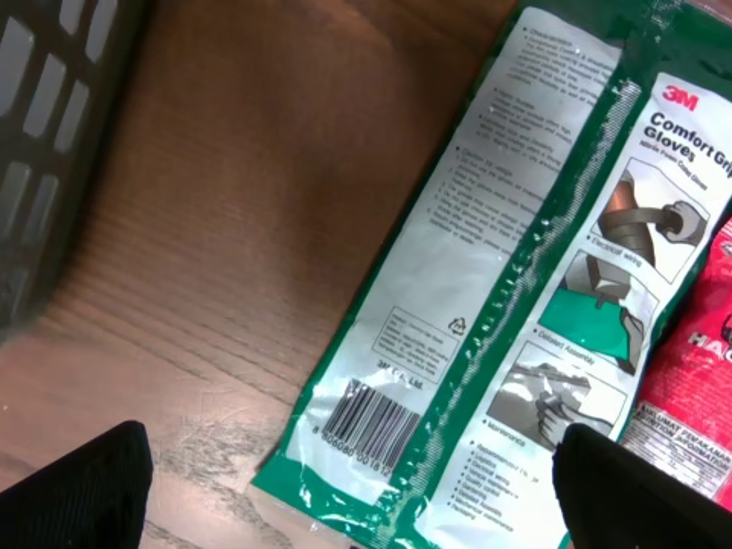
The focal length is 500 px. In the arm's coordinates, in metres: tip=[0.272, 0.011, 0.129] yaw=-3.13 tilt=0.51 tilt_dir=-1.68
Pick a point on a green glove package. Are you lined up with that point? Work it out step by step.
Green glove package: pixel (629, 107)
Where the gripper would land: (324, 367)
Error right in the image ≈ 0.135 m
Error up in the image ≈ 0.118 m
Image right, in the arm's axes = (cos(yaw), sin(yaw)) = (cos(-3.13), sin(-3.13)) = (-1.000, -0.012)
Image up, in the arm's axes = (-sin(yaw), cos(yaw)) = (0.012, -1.000)
Move = error right · image right + error up · image up = 0.135 · (-1.000, -0.012) + 0.118 · (0.012, -1.000) = (-0.134, -0.120) m
New position = tip + move = (0.272, 0.011) + (-0.134, -0.120) = (0.138, -0.109) m
Length of the move = √((-0.134)² + (-0.120)²) = 0.180 m
Lined up (within 0.02 m)? 0.180 ≥ 0.02, so no
